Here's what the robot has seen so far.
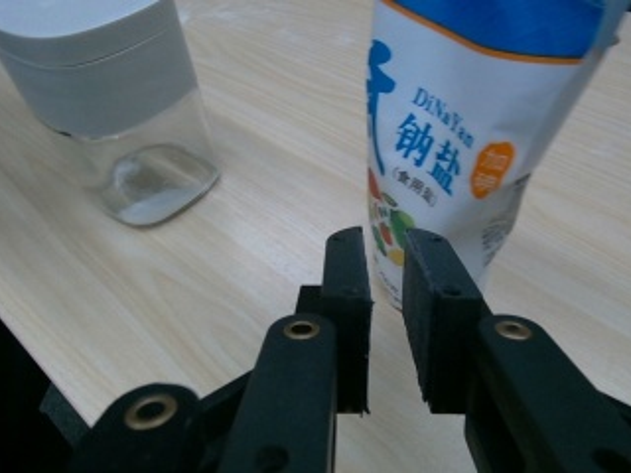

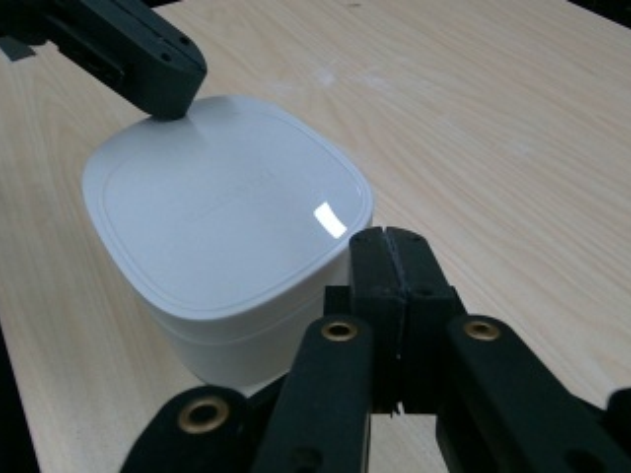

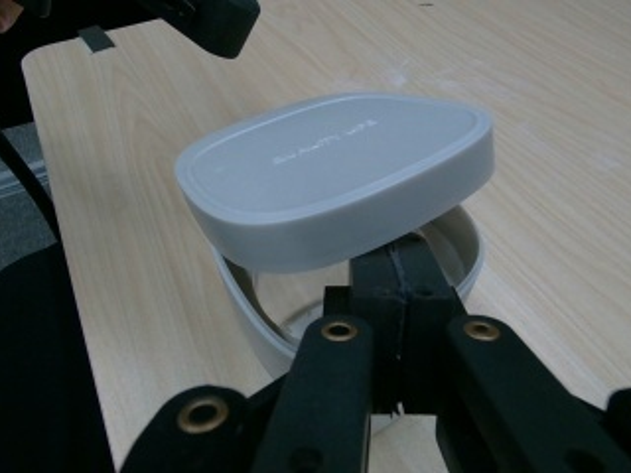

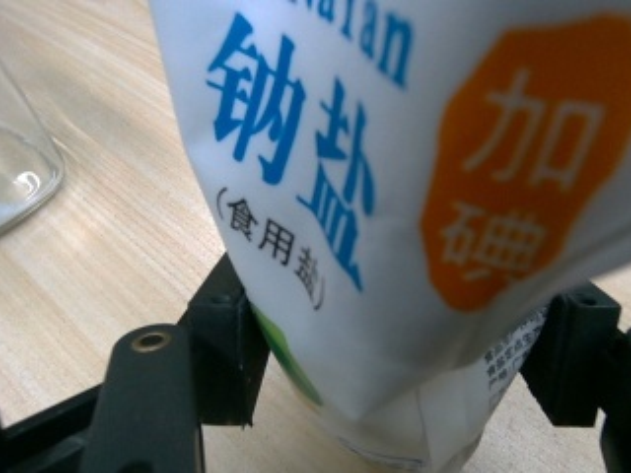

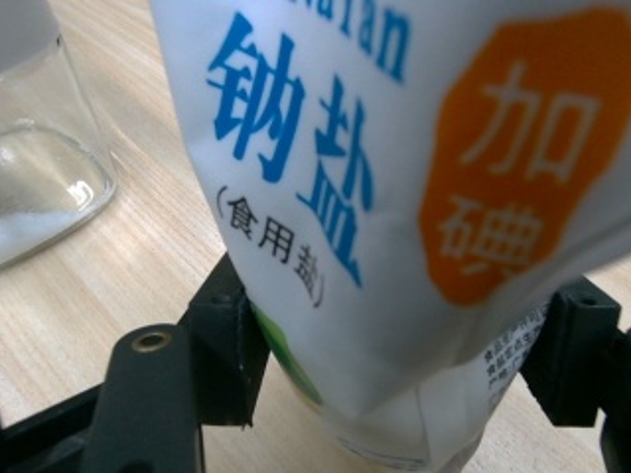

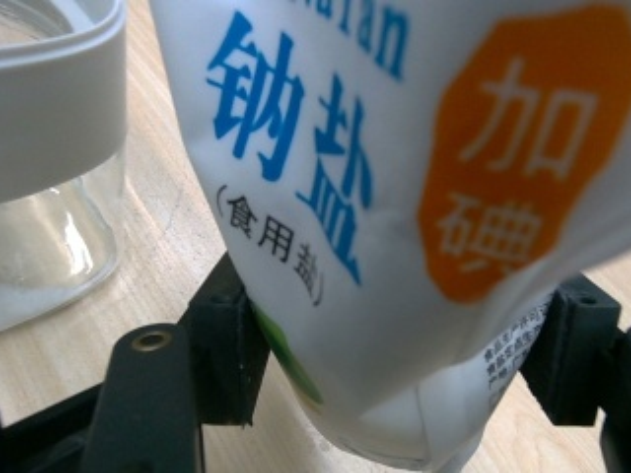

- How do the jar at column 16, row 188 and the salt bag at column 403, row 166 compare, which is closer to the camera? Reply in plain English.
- Pretty sure it's the salt bag.
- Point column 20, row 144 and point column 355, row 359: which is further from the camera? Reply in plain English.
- Point column 20, row 144, I'd say.
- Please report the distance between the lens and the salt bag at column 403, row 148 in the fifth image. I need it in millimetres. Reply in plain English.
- I'd estimate 42mm.
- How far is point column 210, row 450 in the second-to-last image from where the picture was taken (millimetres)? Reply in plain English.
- Estimated at 130mm.
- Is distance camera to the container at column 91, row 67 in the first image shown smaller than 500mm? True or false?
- true
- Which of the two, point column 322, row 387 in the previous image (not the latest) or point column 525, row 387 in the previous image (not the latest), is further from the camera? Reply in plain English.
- Point column 525, row 387 in the previous image (not the latest), it's more distant.
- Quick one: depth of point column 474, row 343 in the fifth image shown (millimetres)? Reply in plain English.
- Roughly 59mm from the viewpoint.
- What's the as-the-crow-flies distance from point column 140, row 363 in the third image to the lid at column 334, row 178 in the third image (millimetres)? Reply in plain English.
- My estimate is 170mm.
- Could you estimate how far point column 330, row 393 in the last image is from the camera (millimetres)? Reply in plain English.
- Depth: 70mm.
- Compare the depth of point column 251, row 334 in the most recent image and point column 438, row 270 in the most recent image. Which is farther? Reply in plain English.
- It would be point column 251, row 334 in the most recent image.
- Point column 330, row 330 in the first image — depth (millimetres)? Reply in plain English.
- The camera is 72mm from point column 330, row 330 in the first image.
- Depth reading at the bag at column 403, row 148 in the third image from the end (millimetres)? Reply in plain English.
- About 41mm.
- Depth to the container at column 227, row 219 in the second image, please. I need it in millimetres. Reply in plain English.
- It's 121mm away.
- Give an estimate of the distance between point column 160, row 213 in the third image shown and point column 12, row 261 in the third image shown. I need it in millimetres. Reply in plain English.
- That's roughly 955mm.
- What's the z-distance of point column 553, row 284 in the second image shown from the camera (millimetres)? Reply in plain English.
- I'd estimate 238mm.
